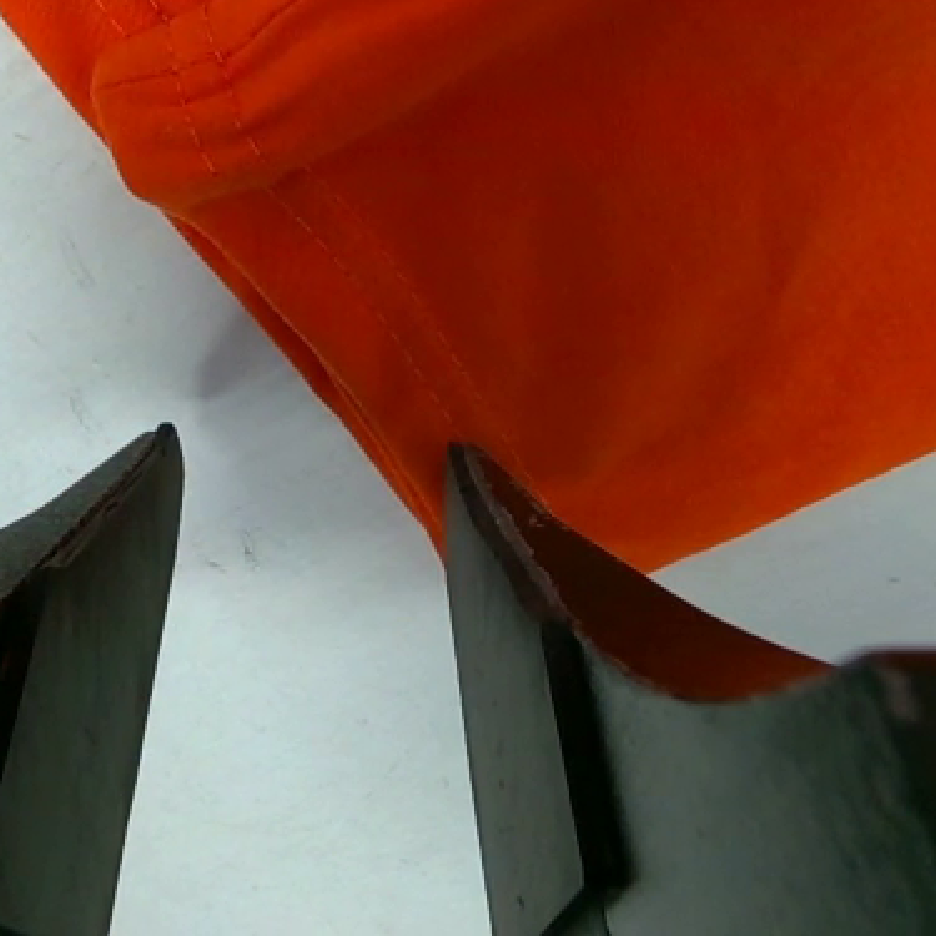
**left/right distance from the fingertips to the orange tee near column 655, row 111
In centimetres, please. Leave out the unit. Count right as positive.**
+4.6

**What's the camera's distance to the orange tee near column 655, row 111? In centimetres, please. Leave out the unit.**
12.9

